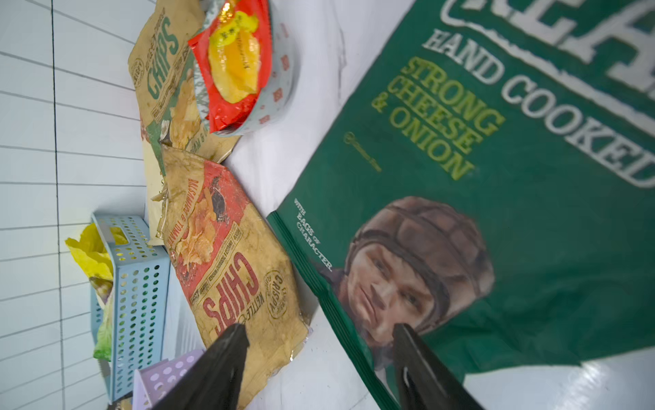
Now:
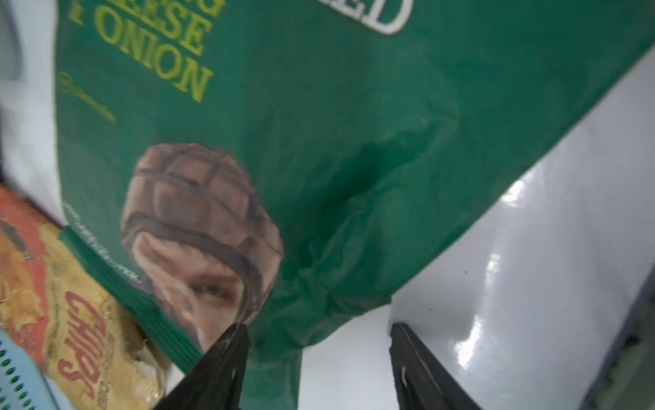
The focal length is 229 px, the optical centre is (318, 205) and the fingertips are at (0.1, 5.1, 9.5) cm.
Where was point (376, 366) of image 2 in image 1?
out of view
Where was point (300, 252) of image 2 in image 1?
[499, 300]
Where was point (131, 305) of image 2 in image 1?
[310, 283]
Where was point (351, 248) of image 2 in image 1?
[560, 314]
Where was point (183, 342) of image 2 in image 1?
[343, 324]
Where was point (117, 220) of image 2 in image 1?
[354, 229]
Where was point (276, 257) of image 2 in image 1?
[471, 295]
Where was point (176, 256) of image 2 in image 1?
[397, 267]
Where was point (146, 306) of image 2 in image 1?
[320, 288]
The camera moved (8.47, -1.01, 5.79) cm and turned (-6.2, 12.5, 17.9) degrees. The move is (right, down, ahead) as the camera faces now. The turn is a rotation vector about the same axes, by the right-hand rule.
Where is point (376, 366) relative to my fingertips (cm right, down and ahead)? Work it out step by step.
In image 1: out of view, so can't triangulate
Depth ≈ 10.3 cm
Right of the camera ≈ 2.6 cm
Down from the camera ≈ 6.8 cm
From the fingertips = (right, down, depth) − fingertips = (2.6, 6.8, 10.3) − (0.1, 5.1, 9.5) = (2.5, 1.7, 0.8) cm
Between the fingers? no
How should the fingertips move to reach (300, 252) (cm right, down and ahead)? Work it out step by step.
In image 1: (499, 300)
Lens distortion: small
Without the rotation = (499, 300) rotated by (6.2, -12.5, -17.9) degrees = (439, 219)
Shift in x = 439 − 300 = 139 px
Pixels from centre = 439 − 318 = 121 px
Depth = (focal length × move right − pixels from centre × move ahead) / shift = (229 × 8.47 − 121 × 5.79) / 139 = (1939.63 − 700.59) / 139 = 1239.04 / 139 = 8.9 cm
Right of the camera = (x − centre x) × depth / focal length = (300 − 318) × 8.9 / 229 = -0.7 cm
Down from the camera = (y − centre y) × depth / focal length = (252 − 205) × 8.9 / 229 = 1.8 cm
From the fingertips = (right, down, depth) − fingertips = (-0.7, 1.8, 8.9) − (0.1, 5.1, 9.5) = (-0.8, -3.3, -0.6) cm
Between the fingers? no
